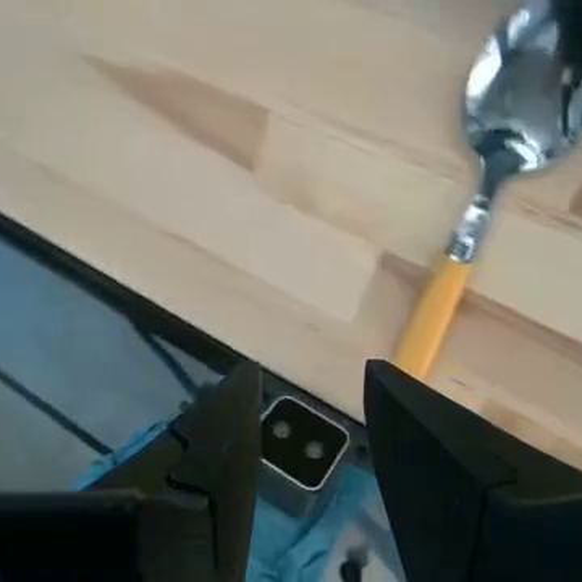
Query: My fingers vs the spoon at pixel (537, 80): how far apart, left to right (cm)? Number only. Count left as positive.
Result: -7.6
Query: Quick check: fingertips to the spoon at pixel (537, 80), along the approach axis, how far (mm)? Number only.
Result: 86
